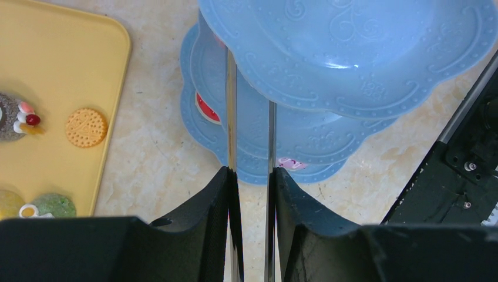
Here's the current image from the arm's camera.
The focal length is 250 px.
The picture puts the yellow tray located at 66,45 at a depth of 31.8 centimeters.
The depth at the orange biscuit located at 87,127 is 30.5 centimeters.
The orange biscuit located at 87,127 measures 4.8 centimeters across.
